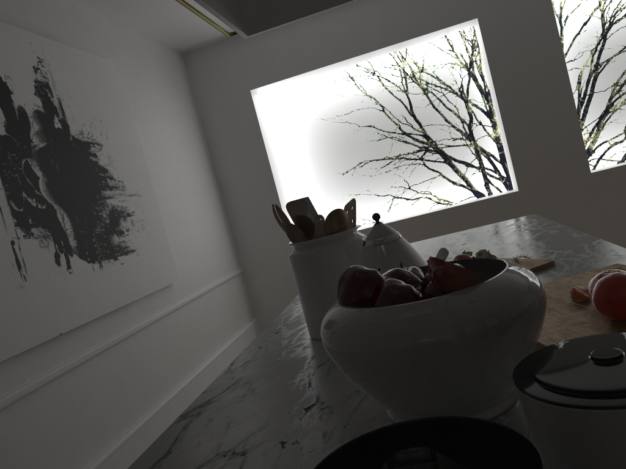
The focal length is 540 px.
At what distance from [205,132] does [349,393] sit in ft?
12.4

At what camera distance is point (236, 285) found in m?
4.18

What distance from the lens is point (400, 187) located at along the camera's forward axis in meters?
4.46

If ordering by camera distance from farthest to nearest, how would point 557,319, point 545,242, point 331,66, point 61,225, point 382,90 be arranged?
1. point 382,90
2. point 331,66
3. point 61,225
4. point 545,242
5. point 557,319

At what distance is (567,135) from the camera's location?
150 inches

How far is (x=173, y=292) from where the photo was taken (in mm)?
3207

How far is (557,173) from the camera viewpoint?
3840 millimetres

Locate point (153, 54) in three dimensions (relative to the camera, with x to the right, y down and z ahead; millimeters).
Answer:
(-1100, -1244, 3746)

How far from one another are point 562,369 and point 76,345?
7.32ft

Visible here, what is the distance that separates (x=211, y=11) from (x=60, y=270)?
4.79ft

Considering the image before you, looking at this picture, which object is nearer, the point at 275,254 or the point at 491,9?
the point at 491,9

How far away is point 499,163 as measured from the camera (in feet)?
14.1

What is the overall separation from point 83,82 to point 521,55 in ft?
9.41

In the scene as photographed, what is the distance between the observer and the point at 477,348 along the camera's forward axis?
54 centimetres

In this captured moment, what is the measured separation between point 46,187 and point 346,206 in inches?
63.8

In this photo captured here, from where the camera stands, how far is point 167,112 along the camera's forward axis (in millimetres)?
3731

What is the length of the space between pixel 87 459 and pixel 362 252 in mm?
1825

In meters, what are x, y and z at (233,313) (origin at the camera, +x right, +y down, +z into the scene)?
(-0.59, 0.58, 3.99)

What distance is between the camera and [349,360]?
1.95ft

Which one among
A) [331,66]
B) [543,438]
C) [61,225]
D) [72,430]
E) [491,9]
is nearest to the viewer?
[543,438]

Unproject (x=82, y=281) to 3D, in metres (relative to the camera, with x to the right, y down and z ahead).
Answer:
(-1.01, 0.21, 2.37)

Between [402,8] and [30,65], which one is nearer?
[30,65]
